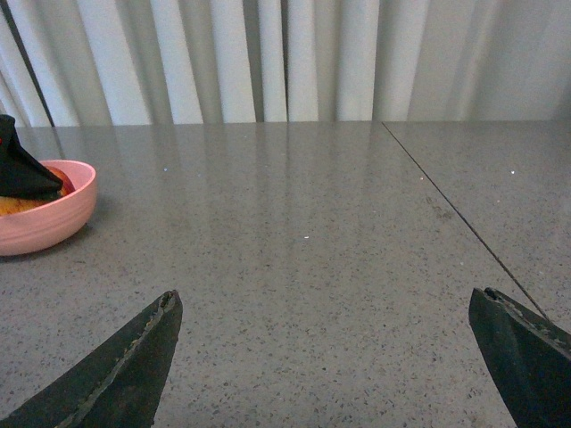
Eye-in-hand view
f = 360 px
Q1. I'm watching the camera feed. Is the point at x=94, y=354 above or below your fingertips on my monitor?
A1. The point at x=94, y=354 appears below the fingertips in the image.

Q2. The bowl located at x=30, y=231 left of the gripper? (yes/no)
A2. yes

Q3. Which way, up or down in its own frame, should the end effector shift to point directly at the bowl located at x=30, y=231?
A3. In the gripper's frame, pointing straight at the bowl located at x=30, y=231 requires the gripper to move down.

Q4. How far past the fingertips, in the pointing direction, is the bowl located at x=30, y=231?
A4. Projected onto the approach axis, the distance from the fingertips to the bowl located at x=30, y=231 comes to 16.7 centimeters.

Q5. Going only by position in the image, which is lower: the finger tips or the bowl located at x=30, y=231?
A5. In the image, the finger tips appear lower than the bowl located at x=30, y=231.

